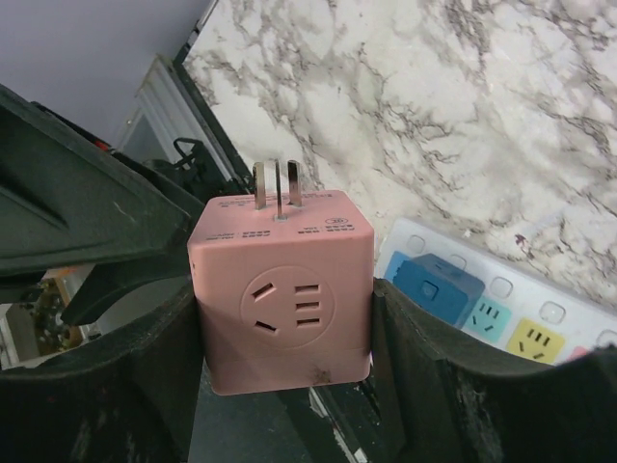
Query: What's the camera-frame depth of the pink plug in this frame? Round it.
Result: Depth: 12cm.
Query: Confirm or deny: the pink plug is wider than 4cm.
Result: yes
